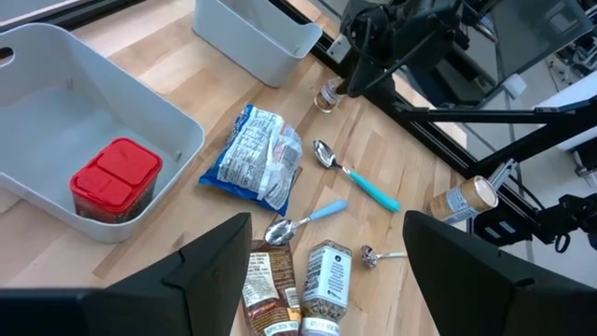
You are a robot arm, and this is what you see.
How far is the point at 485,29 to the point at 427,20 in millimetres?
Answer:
1170 mm.
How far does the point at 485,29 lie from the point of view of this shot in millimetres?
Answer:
1234 mm.
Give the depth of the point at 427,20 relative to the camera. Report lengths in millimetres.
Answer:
334 mm.
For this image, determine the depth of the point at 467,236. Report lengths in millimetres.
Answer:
84 mm.
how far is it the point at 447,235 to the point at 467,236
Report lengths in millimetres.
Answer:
6 mm.
